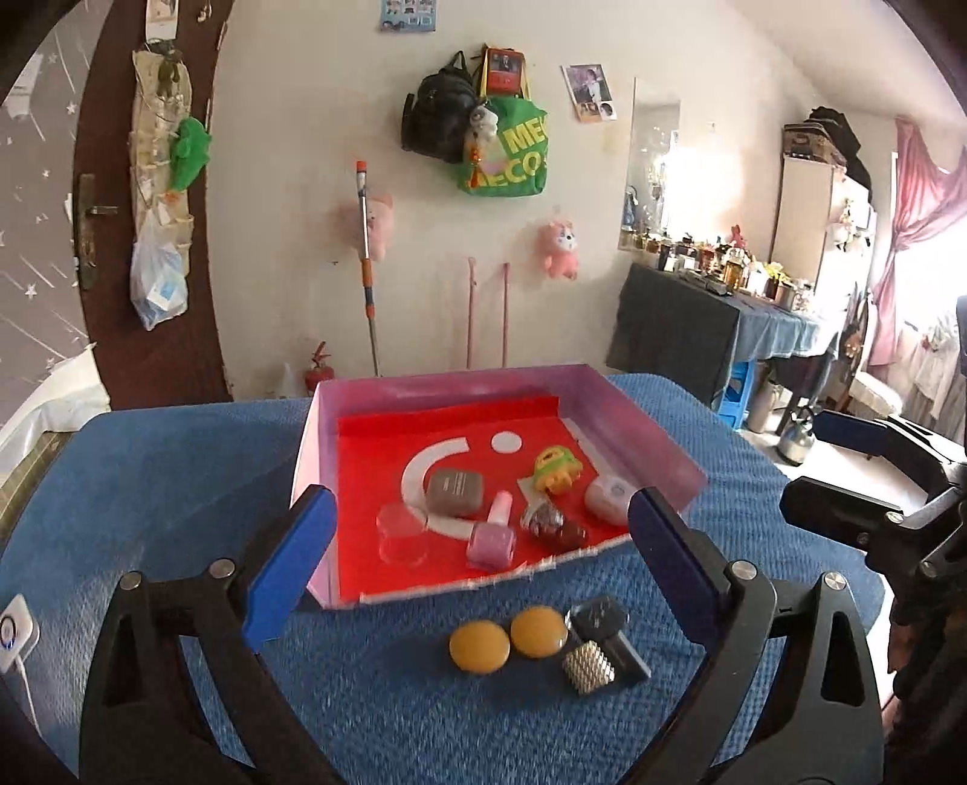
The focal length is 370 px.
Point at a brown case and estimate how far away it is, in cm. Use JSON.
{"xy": [455, 491], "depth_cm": 30.9}
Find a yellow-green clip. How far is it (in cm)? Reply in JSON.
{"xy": [553, 470], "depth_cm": 32.1}
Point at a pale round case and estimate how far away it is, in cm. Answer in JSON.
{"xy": [608, 499], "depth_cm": 29.9}
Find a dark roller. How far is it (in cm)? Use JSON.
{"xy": [602, 647], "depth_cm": 18.7}
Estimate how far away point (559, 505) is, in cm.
32.2
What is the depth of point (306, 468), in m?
0.262
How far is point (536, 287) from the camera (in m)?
1.534
